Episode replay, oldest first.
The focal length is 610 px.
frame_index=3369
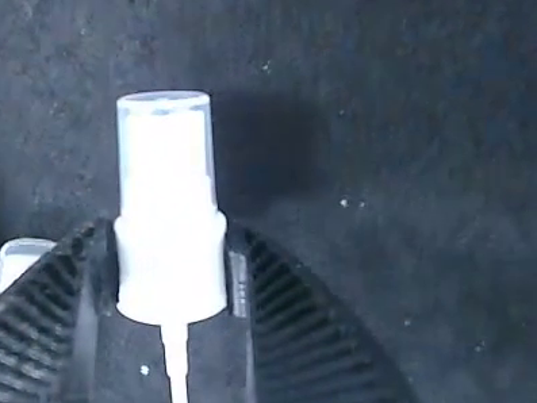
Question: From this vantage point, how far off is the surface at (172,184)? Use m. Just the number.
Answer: 0.119

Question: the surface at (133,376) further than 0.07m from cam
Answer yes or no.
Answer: Yes

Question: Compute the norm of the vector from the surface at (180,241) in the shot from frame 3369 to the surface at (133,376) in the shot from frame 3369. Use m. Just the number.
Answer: 0.063

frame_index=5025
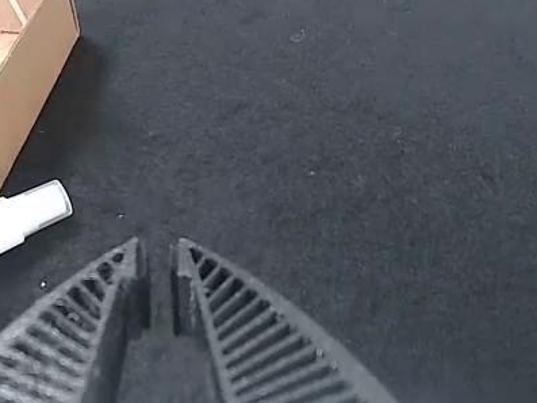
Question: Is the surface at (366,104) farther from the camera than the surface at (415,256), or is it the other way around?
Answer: surface at (366,104)

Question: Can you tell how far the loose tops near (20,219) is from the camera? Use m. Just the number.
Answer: 0.283

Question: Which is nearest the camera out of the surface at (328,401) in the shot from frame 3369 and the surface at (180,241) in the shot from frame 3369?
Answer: surface at (328,401) in the shot from frame 3369

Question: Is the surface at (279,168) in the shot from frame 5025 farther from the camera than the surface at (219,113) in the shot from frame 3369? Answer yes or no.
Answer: Yes

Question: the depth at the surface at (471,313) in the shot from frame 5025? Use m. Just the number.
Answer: 0.279

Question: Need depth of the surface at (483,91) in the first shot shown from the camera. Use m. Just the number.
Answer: 0.125

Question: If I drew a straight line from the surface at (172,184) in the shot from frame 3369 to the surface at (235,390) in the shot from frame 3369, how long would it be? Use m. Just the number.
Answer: 0.068

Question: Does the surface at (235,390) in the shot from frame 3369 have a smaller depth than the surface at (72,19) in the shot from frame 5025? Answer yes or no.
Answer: Yes

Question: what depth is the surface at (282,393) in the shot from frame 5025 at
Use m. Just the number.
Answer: 0.097

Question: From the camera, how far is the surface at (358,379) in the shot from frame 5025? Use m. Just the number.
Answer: 0.099

